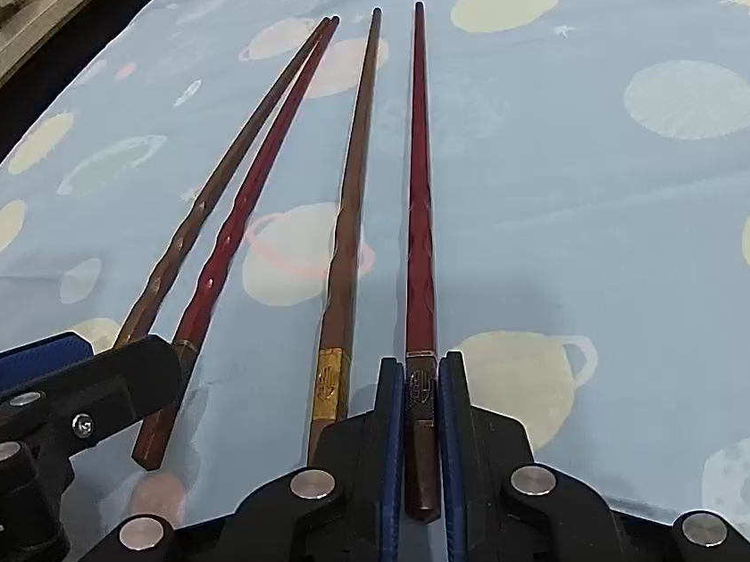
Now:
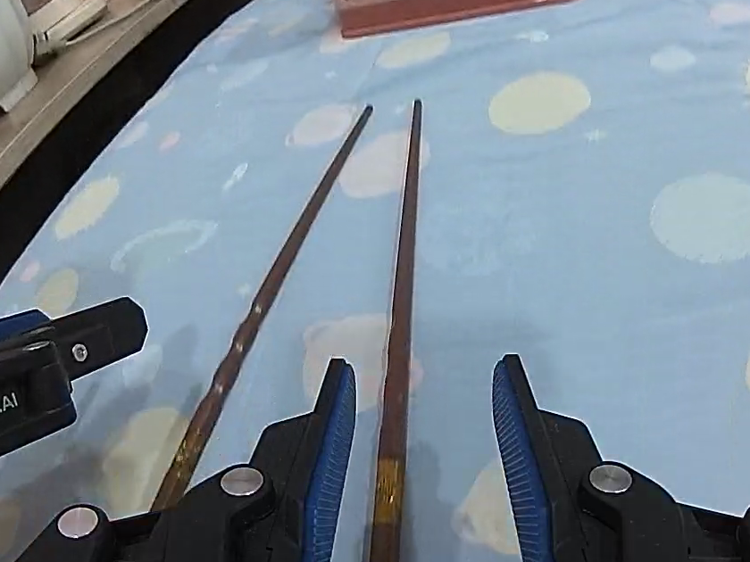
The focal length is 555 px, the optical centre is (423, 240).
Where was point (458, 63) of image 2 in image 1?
out of view
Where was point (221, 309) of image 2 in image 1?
[164, 214]
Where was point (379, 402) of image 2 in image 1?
[323, 291]
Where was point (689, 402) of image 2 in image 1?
[680, 276]
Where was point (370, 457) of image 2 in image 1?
[311, 347]
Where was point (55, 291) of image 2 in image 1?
[3, 223]
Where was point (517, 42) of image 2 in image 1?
out of view
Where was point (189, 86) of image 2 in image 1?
[149, 24]
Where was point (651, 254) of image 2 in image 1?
[626, 131]
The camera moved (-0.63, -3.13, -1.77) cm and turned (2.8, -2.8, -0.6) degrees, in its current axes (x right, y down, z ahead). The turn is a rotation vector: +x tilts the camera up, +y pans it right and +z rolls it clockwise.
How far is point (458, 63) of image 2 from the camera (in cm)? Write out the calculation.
In image 1: out of view, so can't triangulate
Estimated depth: about 31.7 cm
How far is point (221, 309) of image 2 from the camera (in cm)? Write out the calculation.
In image 1: (164, 214)
Lens distortion: too large to triangulate
Estimated depth: about 23.1 cm
